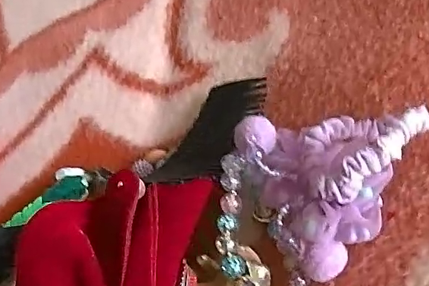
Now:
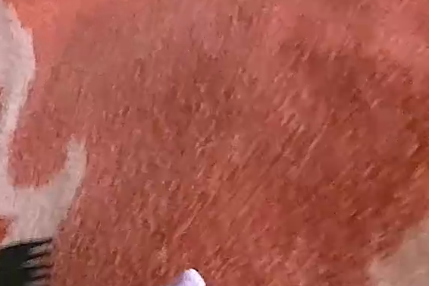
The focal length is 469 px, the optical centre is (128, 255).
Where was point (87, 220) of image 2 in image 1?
[296, 65]
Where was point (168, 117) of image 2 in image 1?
[367, 1]
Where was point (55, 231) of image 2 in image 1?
[264, 73]
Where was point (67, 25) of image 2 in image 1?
out of view
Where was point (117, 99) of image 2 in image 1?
out of view
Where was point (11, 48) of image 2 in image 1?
out of view
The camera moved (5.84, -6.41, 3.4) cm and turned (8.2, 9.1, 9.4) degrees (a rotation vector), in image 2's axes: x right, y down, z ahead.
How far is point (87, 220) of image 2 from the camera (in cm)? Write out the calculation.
In image 1: (296, 65)
Lens distortion: too large to triangulate
Estimated depth ~ 22.3 cm
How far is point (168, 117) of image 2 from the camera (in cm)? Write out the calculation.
In image 1: (367, 1)
Lens distortion: too large to triangulate
Estimated depth ~ 22.0 cm
